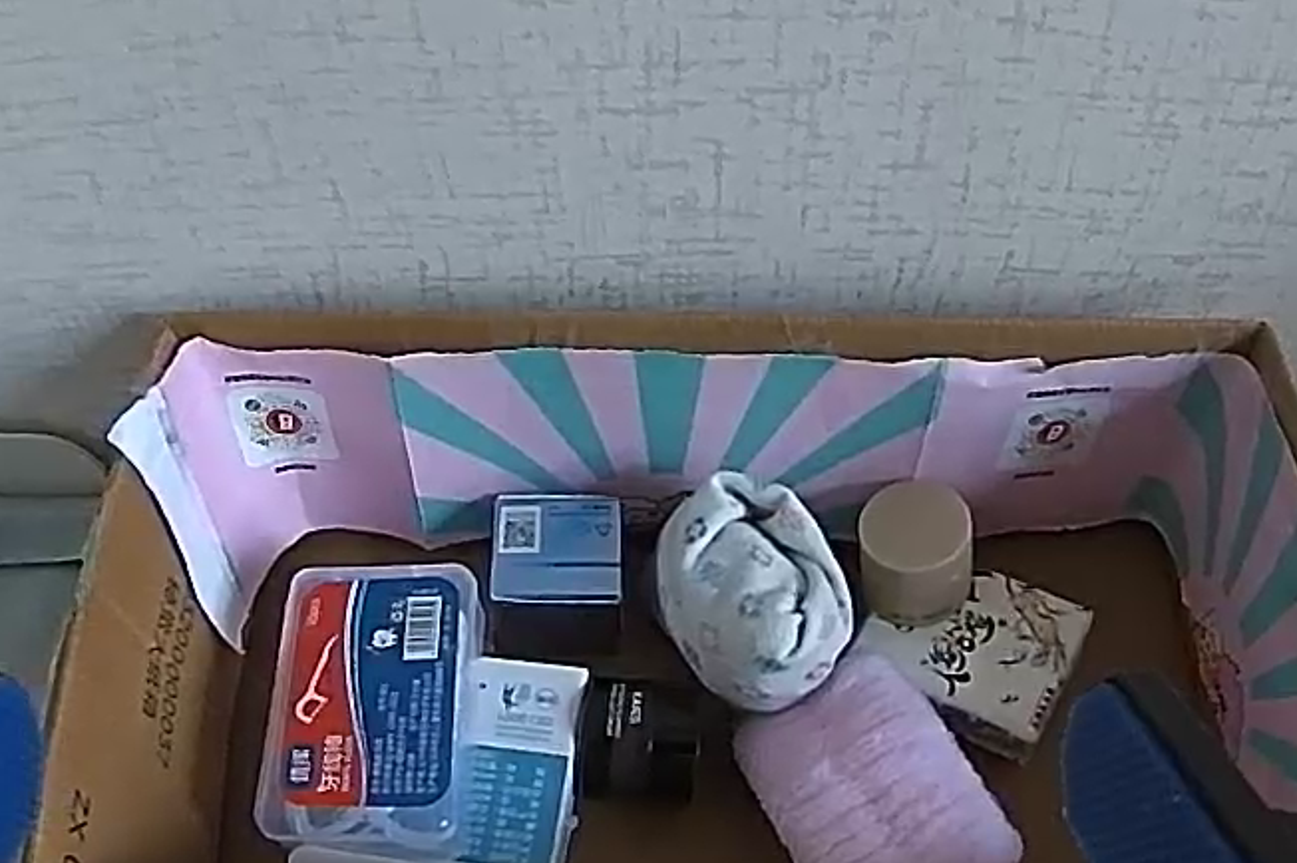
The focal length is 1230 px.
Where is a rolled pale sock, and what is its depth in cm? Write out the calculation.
Position in the image: (752, 585)
Opposite edges: (673, 641), (829, 542)
Apparent size = √((829 - 673)² + (641 - 542)²) = 185 px
Real size ≈ 4.7 cm
Distance from the camera = focal length · real size / apparent size = 1230 · 4.7 / 185 = 31.2 cm
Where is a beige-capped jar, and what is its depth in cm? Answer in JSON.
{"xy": [916, 545], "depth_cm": 30.4}
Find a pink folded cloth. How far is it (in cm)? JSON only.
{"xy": [876, 820], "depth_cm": 25.8}
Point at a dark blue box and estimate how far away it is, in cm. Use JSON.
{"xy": [554, 555], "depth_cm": 31.9}
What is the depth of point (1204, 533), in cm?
30.4
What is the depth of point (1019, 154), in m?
0.273
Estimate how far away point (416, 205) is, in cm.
29.5
